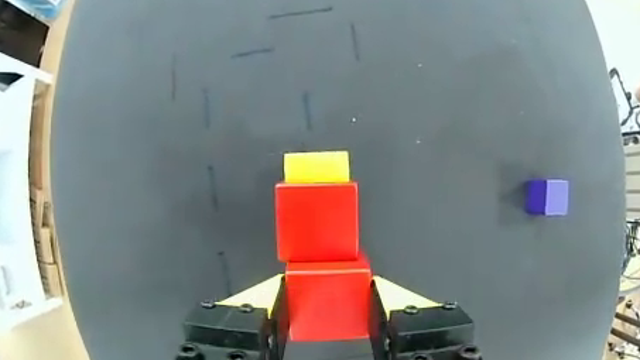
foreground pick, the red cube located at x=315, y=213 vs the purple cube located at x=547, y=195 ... The red cube.
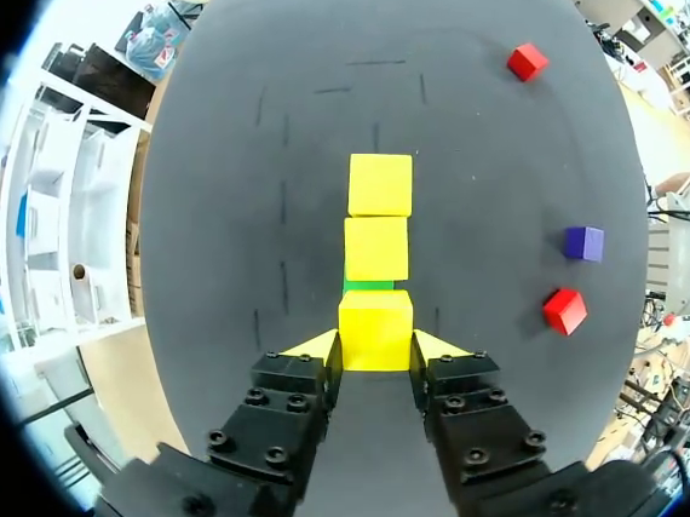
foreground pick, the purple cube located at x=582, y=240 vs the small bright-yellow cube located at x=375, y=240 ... The small bright-yellow cube.
